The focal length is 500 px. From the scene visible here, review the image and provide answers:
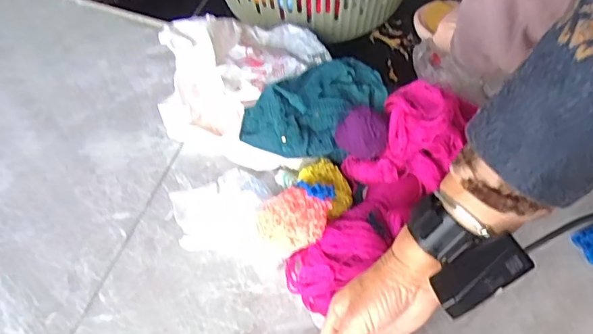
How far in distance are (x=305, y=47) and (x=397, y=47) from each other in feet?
0.647

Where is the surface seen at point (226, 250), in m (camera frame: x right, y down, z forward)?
(-0.094, 0.112, 0.671)

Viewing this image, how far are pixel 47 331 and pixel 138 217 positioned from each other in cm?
18.4

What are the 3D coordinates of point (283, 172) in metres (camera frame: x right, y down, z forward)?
(-0.018, 0.008, 0.686)

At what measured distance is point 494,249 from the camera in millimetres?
364

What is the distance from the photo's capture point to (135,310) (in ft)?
2.132

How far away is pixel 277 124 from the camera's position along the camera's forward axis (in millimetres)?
641

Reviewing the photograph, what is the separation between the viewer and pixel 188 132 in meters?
0.758

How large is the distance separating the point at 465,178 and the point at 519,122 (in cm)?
5.7

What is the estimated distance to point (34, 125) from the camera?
2.689 feet

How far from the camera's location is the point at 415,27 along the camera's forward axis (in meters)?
0.839

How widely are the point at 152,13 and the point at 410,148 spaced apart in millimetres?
569

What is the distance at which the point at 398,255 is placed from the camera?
1.357ft

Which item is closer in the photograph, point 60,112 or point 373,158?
point 373,158

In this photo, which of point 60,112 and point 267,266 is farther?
point 60,112

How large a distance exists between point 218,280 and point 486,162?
41.3cm

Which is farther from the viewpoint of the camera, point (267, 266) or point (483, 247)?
point (267, 266)

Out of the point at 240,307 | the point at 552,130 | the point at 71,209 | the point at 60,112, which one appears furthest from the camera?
the point at 60,112

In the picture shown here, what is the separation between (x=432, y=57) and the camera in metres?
0.766

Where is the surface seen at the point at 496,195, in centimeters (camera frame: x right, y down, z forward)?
(14.6, 2.0, 36.5)

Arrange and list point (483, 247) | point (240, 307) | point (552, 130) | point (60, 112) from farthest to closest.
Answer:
point (60, 112), point (240, 307), point (483, 247), point (552, 130)

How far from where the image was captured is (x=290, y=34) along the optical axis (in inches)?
28.63

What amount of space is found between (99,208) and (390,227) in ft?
1.356
